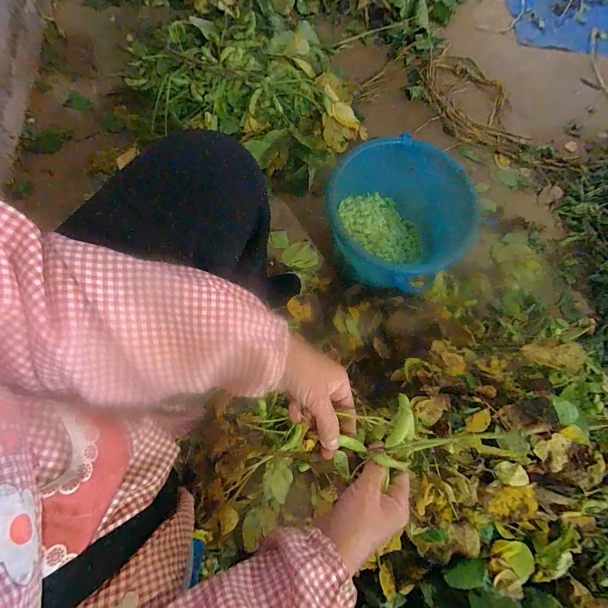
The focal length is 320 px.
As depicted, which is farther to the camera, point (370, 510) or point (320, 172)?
point (320, 172)

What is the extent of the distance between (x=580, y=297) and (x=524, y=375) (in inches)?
14.26

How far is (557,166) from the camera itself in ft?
2.724

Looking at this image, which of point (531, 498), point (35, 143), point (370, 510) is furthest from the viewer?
point (35, 143)

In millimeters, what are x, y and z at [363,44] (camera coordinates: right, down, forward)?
(169, -734, 895)

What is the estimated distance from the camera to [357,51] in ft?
2.921

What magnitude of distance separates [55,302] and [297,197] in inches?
24.25

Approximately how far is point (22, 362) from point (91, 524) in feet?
0.414

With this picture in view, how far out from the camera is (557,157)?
33.02 inches

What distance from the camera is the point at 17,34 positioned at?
767mm

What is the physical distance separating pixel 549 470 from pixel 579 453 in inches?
2.22

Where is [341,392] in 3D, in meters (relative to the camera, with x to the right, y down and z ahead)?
(0.036, 0.086, 0.305)

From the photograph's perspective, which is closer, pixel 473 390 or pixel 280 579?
pixel 280 579

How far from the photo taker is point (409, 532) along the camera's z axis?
0.473 metres

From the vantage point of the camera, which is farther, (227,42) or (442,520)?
(227,42)

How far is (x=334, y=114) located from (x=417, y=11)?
0.453 metres

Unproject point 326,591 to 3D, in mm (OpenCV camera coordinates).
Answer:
(16, 206, 227)

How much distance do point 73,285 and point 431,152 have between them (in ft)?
1.935

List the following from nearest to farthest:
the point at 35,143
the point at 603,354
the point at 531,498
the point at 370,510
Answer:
the point at 370,510 → the point at 531,498 → the point at 603,354 → the point at 35,143

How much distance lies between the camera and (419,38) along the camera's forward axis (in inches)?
35.29

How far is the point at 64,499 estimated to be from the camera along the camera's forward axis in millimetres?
210

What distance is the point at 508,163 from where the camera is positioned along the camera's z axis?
831mm

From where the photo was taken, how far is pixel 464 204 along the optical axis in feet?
2.102
